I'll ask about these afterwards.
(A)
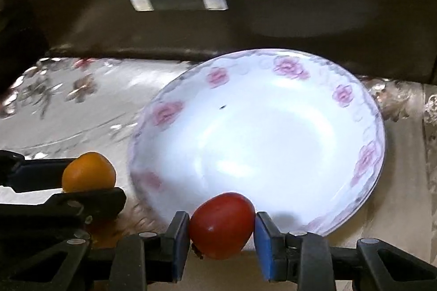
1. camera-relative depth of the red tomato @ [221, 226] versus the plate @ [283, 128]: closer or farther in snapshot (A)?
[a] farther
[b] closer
b
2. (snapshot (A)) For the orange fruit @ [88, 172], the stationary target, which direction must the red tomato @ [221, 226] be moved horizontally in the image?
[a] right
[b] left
b
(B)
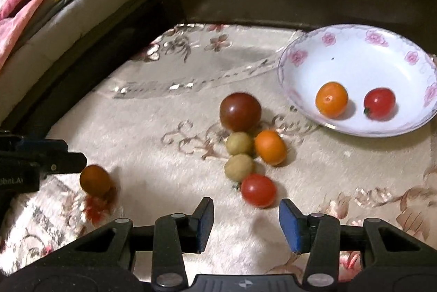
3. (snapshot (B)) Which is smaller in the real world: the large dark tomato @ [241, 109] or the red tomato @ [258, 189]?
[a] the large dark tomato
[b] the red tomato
b
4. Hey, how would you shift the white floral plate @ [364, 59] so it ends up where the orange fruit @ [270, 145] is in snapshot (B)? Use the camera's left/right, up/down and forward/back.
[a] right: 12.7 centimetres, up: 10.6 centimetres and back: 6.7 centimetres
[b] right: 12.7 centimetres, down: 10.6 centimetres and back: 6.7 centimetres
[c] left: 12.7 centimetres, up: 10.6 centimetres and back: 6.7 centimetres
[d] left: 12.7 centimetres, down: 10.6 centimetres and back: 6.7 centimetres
d
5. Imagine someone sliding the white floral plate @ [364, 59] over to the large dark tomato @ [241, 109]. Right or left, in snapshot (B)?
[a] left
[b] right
a
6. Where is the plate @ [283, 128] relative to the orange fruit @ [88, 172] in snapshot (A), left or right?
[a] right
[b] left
a
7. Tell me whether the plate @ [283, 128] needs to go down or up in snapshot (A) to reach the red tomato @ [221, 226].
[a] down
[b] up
a
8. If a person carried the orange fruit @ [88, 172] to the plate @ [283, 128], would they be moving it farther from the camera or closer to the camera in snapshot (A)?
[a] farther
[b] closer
a
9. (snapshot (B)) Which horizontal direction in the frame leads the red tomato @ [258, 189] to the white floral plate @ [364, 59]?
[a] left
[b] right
b
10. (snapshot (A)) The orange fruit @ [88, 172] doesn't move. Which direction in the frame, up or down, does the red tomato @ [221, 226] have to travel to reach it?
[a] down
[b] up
b
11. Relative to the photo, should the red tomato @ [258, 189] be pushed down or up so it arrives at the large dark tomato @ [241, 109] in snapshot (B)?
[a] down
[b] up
b
